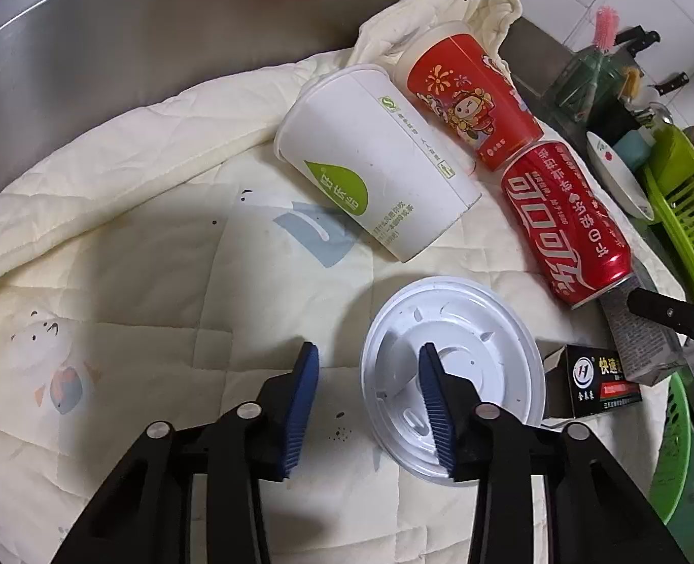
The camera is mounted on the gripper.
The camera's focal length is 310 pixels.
Relative to the camera, the spot at [282, 394] sits at a depth of 9cm.
The z-distance from the camera to the spot at [131, 414] is 9cm.
The spot at [207, 340] lies at roughly 12cm from the camera.
Of the spot at [268, 450] and the spot at [342, 533], the camera is closer to the spot at [268, 450].
The z-distance from the camera to the spot at [187, 319] is 12cm.
